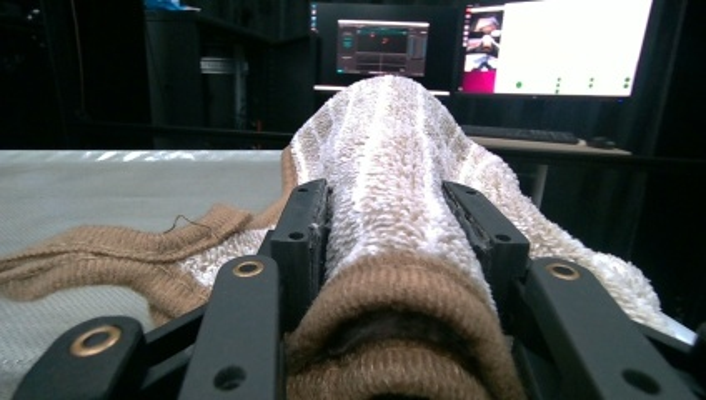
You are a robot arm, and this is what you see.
Ranking the surface at (317, 197) and the surface at (610, 147) by depth, the farther comes out as the surface at (610, 147).
Checking the surface at (508, 237) against the surface at (611, 204), the farther from the camera turns out to be the surface at (611, 204).
From the camera's viewpoint, the farther of the surface at (67, 125) and the surface at (457, 204) is the surface at (67, 125).
The surface at (97, 145) is at a depth of 132.5 centimetres.
The Euclidean distance from the surface at (457, 204) to the surface at (508, 237) measures 2.0 centimetres.
